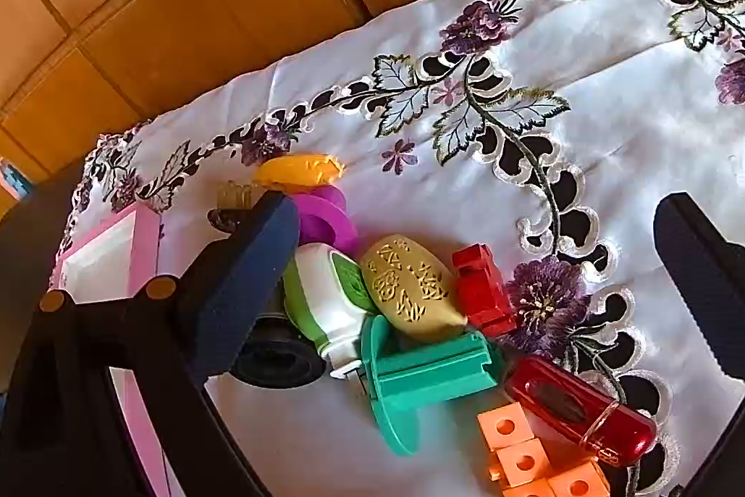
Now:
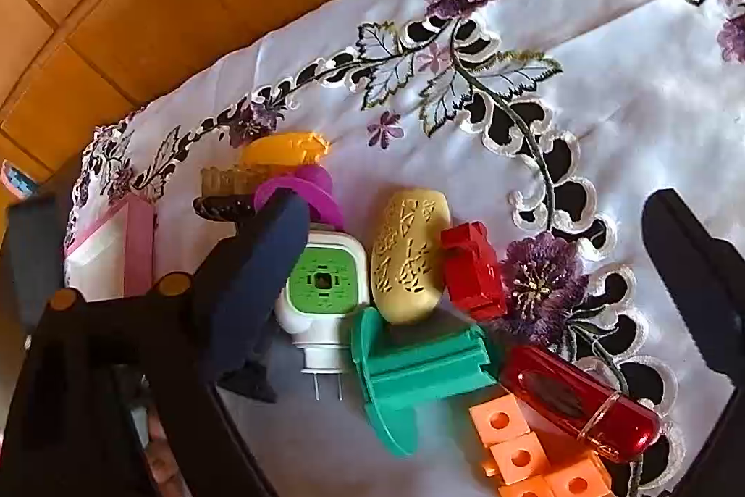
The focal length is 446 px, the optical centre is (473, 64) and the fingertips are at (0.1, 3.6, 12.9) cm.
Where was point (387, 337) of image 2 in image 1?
[395, 343]
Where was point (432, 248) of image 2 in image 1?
[444, 267]
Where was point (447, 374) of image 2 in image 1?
[451, 374]
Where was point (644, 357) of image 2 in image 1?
[642, 371]
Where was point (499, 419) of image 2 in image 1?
[505, 426]
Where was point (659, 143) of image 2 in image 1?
[658, 176]
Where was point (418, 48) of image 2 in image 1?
[433, 81]
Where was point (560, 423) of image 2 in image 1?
[563, 429]
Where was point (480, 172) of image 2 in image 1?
[490, 199]
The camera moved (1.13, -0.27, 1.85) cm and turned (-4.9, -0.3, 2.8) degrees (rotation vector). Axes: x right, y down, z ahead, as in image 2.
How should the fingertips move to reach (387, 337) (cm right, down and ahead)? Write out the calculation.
Same point in image 1: (395, 343)
Lens distortion: too large to triangulate
Depth by eye: about 18.6 cm
Right of the camera: about -4.2 cm
Down from the camera: about 13.4 cm
Offset = (right, down, depth) - fingertips = (-4.2, 13.4, 18.6) - (0.1, 3.6, 12.9) = (-4.3, 9.8, 5.7) cm
Would closing now pinch that exact spot? no
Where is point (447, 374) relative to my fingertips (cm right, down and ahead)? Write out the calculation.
Same point in image 1: (451, 374)
Lens distortion: too large to triangulate
Depth by eye: about 15.1 cm
Right of the camera: about -1.1 cm
Down from the camera: about 12.7 cm
Offset = (right, down, depth) - fingertips = (-1.1, 12.7, 15.1) - (0.1, 3.6, 12.9) = (-1.2, 9.1, 2.2) cm
Would closing now pinch that exact spot? no
